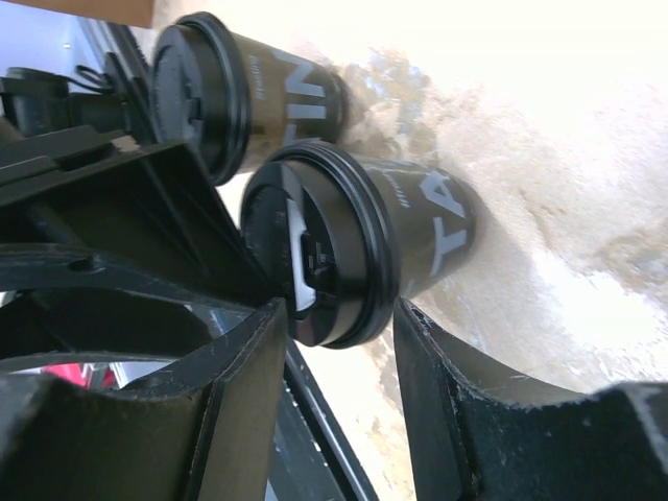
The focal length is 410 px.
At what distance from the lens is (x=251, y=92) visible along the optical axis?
20.9cm

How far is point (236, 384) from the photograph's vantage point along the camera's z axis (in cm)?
8.1

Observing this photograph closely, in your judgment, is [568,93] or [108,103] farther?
[108,103]

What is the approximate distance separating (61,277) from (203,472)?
88 millimetres

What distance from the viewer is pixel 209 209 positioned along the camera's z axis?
17.0 cm

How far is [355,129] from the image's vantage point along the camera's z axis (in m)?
0.27

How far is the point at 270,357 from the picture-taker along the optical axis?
11.7 cm

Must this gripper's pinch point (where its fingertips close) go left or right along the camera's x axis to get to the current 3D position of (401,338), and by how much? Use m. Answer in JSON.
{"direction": "right", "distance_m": 0.020}

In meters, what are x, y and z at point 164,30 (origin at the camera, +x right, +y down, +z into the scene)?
(-0.095, -0.121, 0.217)

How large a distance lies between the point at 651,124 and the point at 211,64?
19.7cm

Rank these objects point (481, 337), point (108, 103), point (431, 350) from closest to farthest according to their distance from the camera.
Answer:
point (431, 350) < point (481, 337) < point (108, 103)

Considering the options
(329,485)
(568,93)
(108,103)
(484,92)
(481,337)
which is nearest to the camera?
(568,93)

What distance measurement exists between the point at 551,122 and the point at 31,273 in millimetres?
209

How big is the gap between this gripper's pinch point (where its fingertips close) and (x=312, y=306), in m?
0.02

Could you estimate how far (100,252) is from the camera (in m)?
0.12

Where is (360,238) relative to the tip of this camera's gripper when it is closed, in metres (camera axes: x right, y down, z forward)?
(0.008, -0.025, 0.004)

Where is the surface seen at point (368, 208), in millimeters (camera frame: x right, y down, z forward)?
(10, -18, 154)

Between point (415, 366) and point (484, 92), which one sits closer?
point (415, 366)

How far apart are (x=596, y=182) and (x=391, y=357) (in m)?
0.17

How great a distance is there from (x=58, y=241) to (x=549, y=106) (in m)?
0.20

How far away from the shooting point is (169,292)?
146 millimetres

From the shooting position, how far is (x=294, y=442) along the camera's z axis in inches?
15.37

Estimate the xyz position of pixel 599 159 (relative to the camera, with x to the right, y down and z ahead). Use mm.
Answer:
(112, -42, 177)

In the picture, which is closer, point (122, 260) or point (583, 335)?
point (122, 260)

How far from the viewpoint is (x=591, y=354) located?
0.634ft

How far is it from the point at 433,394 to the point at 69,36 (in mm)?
868

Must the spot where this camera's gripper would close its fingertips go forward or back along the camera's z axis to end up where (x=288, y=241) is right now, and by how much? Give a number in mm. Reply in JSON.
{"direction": "forward", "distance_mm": 24}
